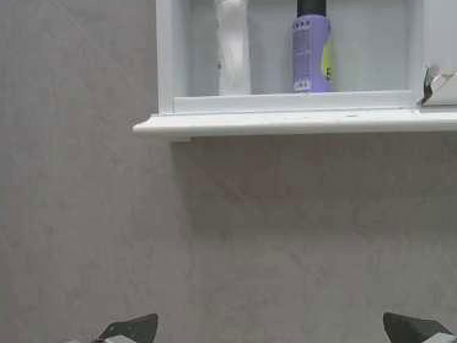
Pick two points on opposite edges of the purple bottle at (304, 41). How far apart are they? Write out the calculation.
True size ≈ 4.2 cm
Opposite edges: (291, 42), (328, 41)
Apparent size = √((328 - 291)² + (42 - 41)²) = 37 px
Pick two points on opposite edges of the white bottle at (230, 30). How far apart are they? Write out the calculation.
True size ≈ 3.6 cm
Opposite edges: (216, 31), (248, 29)
Apparent size = √((248 - 216)² + (31 - 29)²) = 32 px
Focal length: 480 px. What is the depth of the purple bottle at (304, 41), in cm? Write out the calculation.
Depth = focal length × true size / apparent size = 480 × 4.2 / 37 = 54.5 cm
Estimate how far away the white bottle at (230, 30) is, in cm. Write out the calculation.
Depth = focal length × true size / apparent size = 480 × 3.6 / 32 = 54.0 cm
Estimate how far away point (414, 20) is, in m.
0.535
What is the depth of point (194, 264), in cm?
64.7
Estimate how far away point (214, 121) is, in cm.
50.2
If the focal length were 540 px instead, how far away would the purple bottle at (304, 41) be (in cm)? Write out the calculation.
Depth = focal length × true size / apparent size = 540 × 4.2 / 37 = 61.3 cm
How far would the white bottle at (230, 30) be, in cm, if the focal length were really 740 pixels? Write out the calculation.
Depth = focal length × true size / apparent size = 740 × 3.6 / 32 = 83.2 cm
